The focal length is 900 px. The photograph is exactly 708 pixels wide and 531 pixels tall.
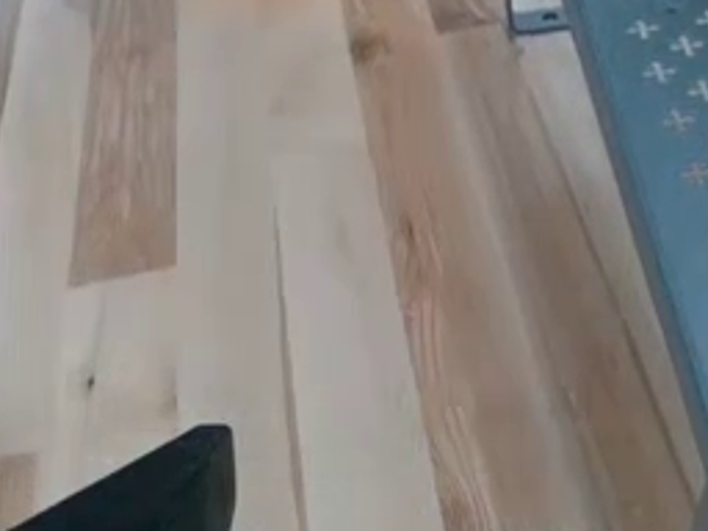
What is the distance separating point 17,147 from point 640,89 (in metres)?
0.334

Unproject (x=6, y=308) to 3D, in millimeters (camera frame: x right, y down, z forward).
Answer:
(-142, 18, 379)

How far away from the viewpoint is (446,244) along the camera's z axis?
359mm

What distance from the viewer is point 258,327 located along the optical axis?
1.144 ft

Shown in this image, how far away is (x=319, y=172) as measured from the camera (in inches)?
15.67

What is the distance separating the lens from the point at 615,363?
0.311 metres

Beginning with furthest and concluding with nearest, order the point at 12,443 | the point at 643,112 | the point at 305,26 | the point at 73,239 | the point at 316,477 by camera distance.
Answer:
the point at 305,26
the point at 73,239
the point at 12,443
the point at 316,477
the point at 643,112

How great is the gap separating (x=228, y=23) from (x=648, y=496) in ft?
1.072

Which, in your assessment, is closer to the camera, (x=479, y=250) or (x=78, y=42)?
(x=479, y=250)

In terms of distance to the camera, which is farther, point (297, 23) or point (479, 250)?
point (297, 23)

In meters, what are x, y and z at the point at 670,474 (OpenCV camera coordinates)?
(0.101, 0.067, 0.281)

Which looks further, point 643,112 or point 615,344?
point 615,344

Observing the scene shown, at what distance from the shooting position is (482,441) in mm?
301

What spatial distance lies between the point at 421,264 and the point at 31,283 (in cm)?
16.4

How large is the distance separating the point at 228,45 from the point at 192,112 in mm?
51

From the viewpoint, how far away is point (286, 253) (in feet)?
1.217

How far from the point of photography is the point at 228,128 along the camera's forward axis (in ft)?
1.405

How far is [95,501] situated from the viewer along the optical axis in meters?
0.084

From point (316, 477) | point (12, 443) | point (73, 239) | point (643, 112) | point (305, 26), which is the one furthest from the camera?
point (305, 26)

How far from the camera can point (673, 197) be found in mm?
177

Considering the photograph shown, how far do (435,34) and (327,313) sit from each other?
0.172m

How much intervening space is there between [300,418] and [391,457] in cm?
3.7

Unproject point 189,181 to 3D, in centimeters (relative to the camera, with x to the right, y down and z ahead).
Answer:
(-7.2, -3.7, 40.9)
